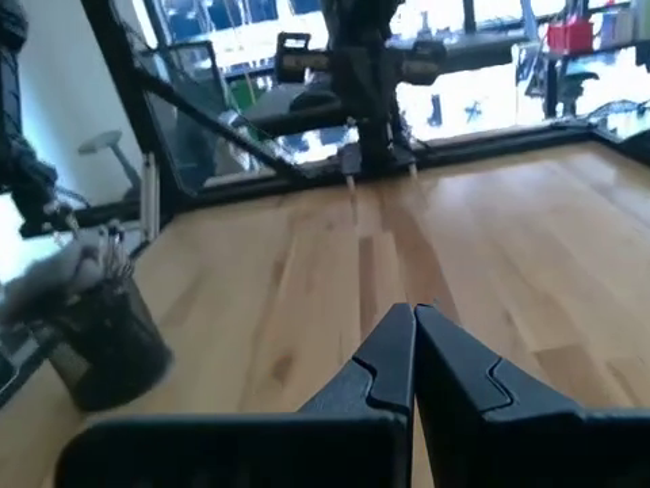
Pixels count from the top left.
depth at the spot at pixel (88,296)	33.3 cm
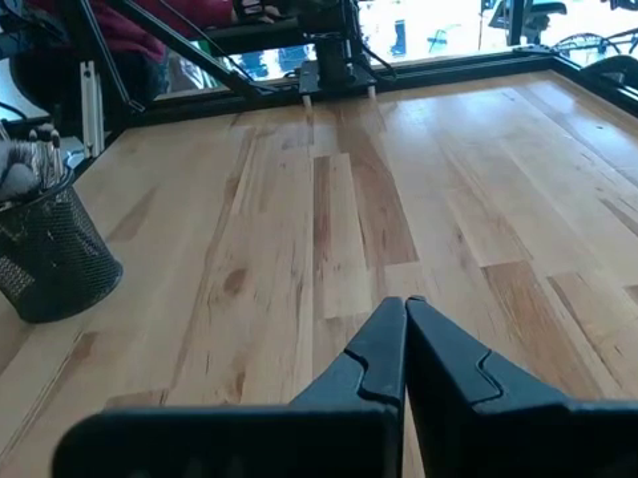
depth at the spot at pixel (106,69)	71.1 cm
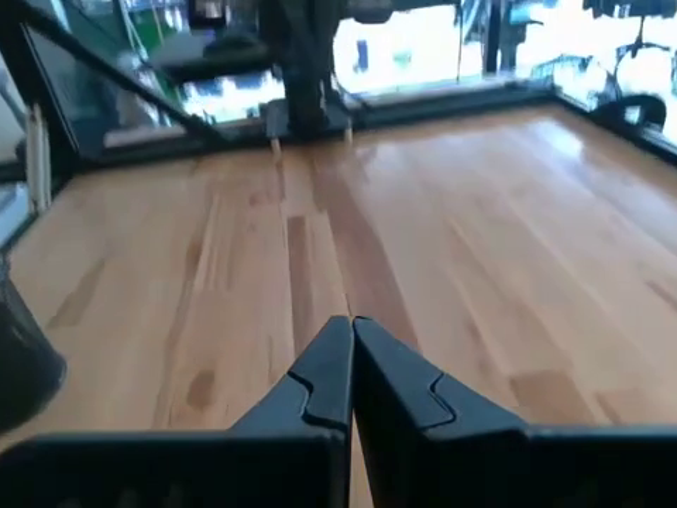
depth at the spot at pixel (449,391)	6.9 cm
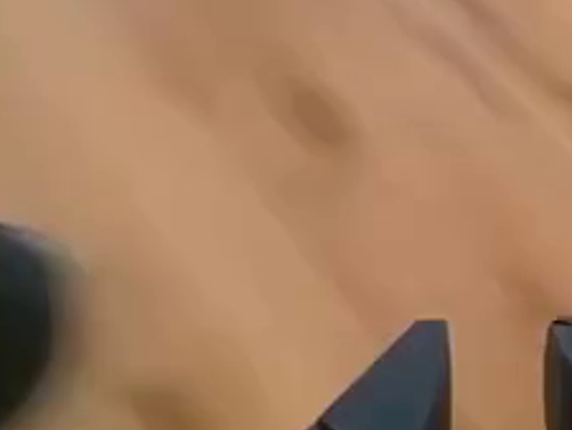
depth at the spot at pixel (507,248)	27.1 cm
